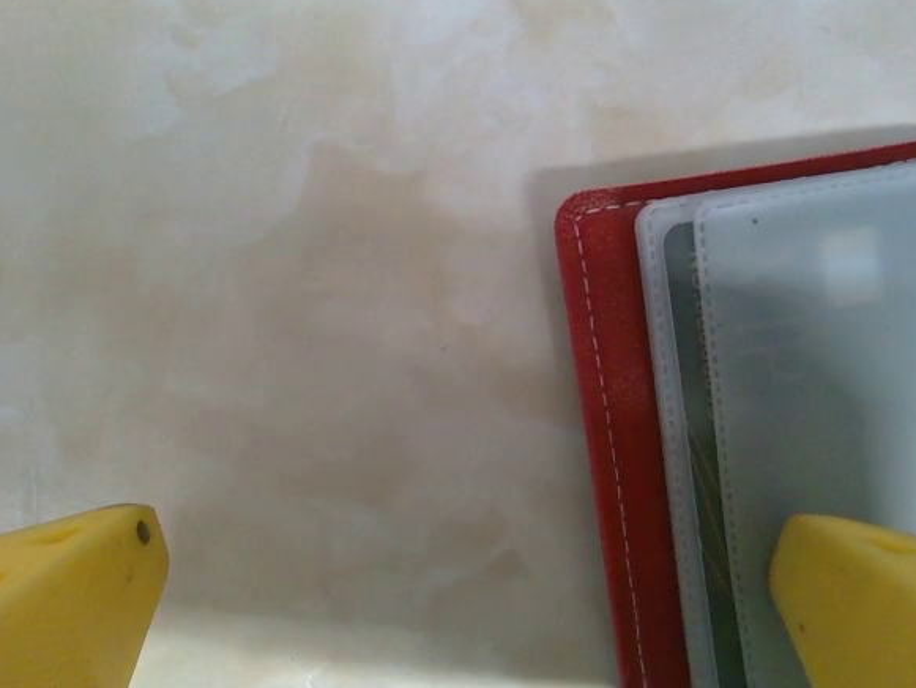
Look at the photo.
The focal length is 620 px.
Q1. How much farther forward along the approach axis is the wallet than the fingertips? Use a full sentence.
A1. The gripper's remaining advance to be level with the wallet is 1.0 centimeters.

Q2. I need the approach-axis distance from the fingertips to the red card holder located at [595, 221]. Use a full sentence.
A2. Along where the gripper points, the separation between its tips and the red card holder is 2.4 centimeters.

Q3. Which way and how far, horizontally and vertically, to line the fingers up with the red card holder? Use a full sentence.
A3. In its own frame, the gripper should go toward the red card holder by 1.9 centimeters to the right and 4.2 centimeters up.

